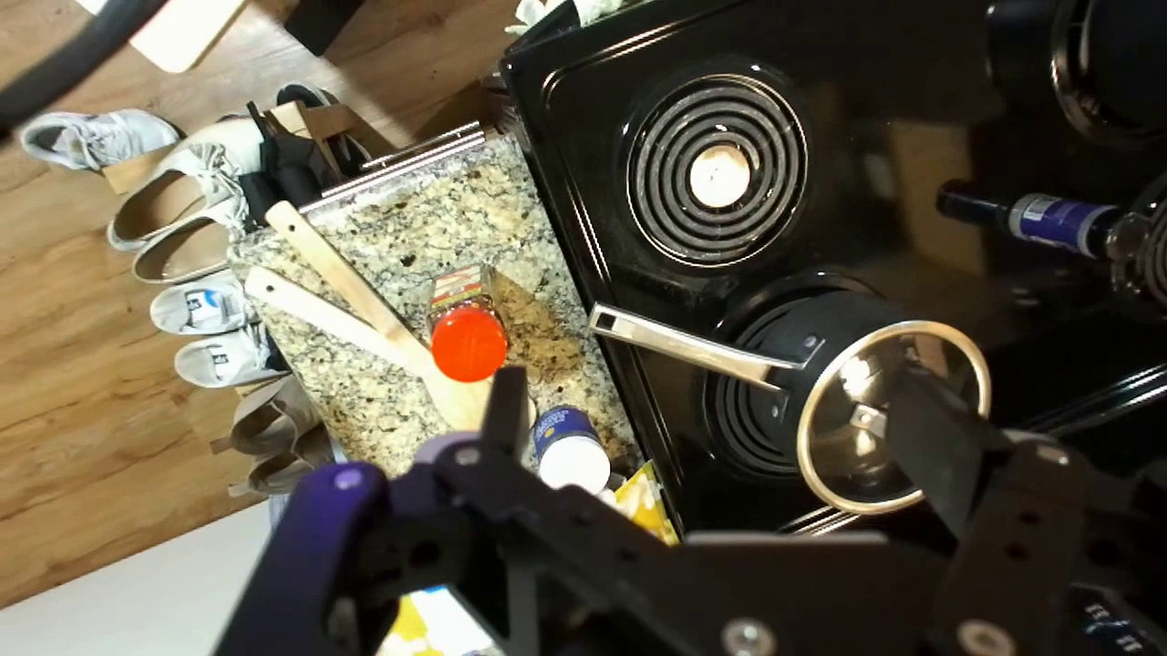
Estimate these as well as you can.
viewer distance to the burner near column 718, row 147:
56.9cm
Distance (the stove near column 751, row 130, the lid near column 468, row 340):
29.9cm
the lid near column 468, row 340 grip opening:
5.5cm
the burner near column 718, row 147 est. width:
16.5cm
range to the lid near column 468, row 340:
49.7cm
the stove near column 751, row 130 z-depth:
57.0cm
